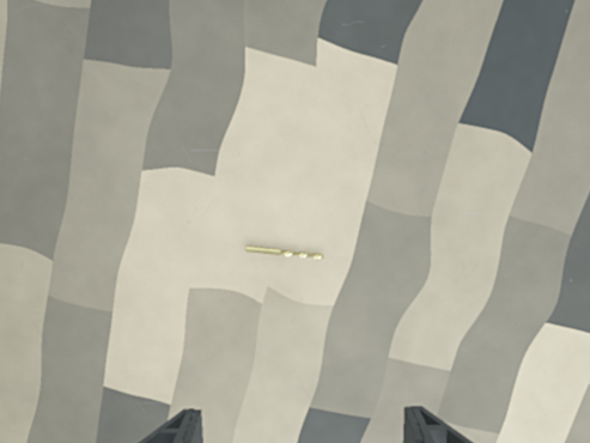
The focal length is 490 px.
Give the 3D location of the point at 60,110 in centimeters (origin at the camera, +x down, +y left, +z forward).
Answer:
(-6.9, 14.6, 30.9)

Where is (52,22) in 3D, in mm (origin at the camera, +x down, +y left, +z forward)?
(-120, 146, 297)

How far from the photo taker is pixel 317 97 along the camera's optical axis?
30.8cm

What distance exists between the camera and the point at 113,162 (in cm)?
31.6

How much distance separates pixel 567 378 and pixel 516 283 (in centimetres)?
8.6

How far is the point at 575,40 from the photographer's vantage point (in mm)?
300

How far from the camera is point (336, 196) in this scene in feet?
1.06

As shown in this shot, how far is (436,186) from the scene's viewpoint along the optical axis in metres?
0.32

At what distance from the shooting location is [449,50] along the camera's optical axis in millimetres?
301

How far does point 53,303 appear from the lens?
0.34 meters

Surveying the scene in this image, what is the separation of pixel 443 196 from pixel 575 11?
13.7 centimetres

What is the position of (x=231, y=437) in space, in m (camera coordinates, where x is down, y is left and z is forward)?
(0.158, 0.046, 0.363)

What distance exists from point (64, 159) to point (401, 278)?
0.769ft

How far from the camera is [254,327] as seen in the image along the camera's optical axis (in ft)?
1.13

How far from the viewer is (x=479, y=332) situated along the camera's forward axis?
13.58 inches
